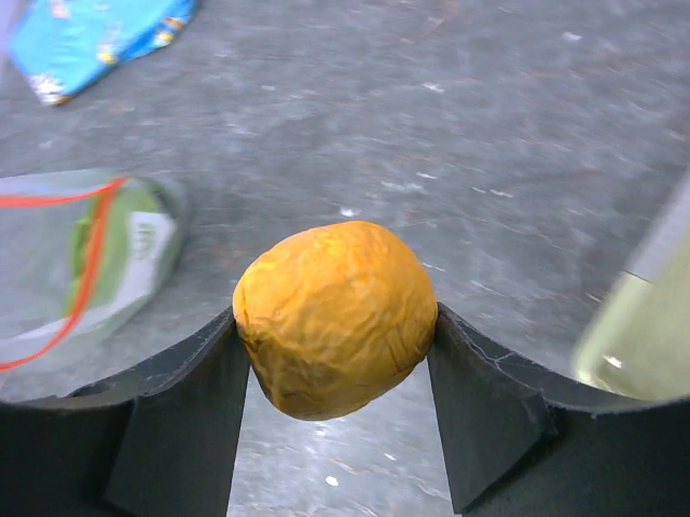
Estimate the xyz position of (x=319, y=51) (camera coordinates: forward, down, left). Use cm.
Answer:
(40.2, -20.1, 2.4)

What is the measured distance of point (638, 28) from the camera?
30.4cm

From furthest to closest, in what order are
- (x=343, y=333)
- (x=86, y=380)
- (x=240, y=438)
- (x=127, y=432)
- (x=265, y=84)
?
(x=86, y=380), (x=265, y=84), (x=240, y=438), (x=343, y=333), (x=127, y=432)

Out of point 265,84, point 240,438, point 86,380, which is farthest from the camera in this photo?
point 86,380

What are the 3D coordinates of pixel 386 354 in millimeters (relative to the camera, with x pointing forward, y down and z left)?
(118, 27, -12)

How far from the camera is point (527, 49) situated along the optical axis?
0.33 metres

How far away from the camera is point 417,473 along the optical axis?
319 millimetres

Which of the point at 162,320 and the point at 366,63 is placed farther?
the point at 162,320

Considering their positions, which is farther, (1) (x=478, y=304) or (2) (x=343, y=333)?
(1) (x=478, y=304)

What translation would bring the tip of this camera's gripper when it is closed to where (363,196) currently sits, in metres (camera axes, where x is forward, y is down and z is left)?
(0.216, -0.072, -0.018)

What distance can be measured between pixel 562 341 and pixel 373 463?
0.561 feet

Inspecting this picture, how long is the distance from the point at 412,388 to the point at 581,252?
6.30 inches

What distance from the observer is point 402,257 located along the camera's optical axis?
5.09 inches

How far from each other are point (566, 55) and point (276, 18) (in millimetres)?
277

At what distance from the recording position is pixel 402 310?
0.12 metres

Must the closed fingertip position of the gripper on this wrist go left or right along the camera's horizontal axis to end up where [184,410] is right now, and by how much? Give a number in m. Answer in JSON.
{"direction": "left", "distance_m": 0.029}

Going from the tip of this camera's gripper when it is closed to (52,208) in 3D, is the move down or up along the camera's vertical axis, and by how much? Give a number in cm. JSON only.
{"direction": "up", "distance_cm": 4.5}

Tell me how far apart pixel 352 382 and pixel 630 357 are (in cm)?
25.1

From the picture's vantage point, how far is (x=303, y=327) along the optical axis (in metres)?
0.11

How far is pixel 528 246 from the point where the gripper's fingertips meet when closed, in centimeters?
21.5

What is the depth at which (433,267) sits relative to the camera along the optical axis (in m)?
0.34

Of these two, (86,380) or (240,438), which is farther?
(86,380)

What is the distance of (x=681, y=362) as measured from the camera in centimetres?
26.8

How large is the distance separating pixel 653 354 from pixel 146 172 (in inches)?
19.35

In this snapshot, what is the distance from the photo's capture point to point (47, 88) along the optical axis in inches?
20.45

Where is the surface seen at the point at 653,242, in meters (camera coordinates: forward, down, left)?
(0.282, -0.012, -0.210)

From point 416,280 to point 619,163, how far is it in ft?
0.83
